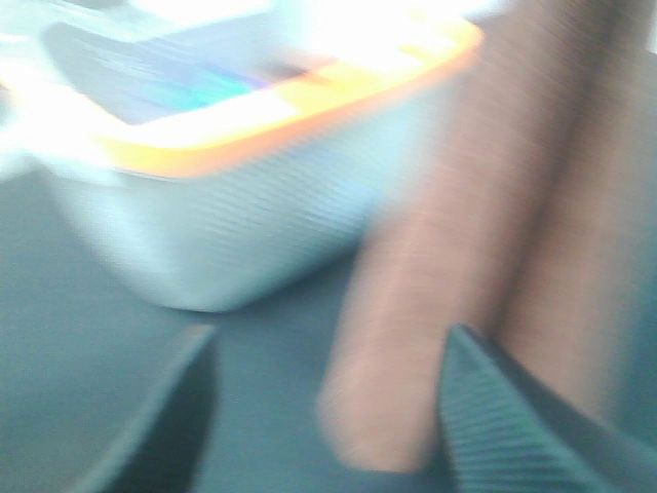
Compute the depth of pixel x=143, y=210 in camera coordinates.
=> About 0.330 m from the camera.
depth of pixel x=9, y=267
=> The camera is 0.439 m from pixel x=9, y=267.
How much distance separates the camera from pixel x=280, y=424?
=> Estimated at 0.367 m.
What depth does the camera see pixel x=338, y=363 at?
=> Approximately 0.397 m.
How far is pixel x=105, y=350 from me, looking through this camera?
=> I'd say 0.394 m.
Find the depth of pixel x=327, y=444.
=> Roughly 0.360 m from the viewpoint.
